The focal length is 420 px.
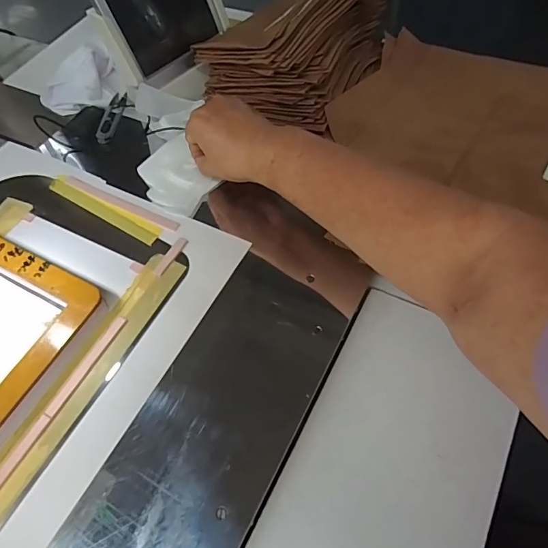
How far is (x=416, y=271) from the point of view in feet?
1.008

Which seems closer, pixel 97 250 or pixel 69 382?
pixel 69 382

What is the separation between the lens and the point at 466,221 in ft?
0.916

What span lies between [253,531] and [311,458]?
0.068 meters

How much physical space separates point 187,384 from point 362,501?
0.553 ft

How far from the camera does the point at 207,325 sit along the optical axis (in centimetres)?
38.6

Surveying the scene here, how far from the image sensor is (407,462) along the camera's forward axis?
332mm

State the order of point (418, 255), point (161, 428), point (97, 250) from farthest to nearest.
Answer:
point (97, 250), point (161, 428), point (418, 255)

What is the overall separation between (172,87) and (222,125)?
215 mm

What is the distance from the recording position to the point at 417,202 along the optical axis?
0.979 ft

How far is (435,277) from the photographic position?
0.983ft

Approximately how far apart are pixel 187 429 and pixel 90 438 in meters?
0.081

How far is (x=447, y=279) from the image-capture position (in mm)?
294

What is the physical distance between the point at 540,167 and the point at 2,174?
2.038 ft

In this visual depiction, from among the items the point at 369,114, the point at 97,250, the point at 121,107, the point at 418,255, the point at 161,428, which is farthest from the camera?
the point at 121,107

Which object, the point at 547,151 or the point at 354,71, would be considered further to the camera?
the point at 354,71

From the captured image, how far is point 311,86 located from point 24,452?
0.442 metres

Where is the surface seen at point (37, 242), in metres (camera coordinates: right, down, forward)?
(-0.255, -0.033, 0.453)

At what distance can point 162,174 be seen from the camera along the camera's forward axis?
482 mm

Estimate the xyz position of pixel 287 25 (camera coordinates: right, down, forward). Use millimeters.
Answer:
(15, -271, 459)

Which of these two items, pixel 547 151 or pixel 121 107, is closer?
pixel 547 151

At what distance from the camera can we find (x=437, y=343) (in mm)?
369

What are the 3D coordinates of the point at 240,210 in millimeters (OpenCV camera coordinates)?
(-40, -76, 504)
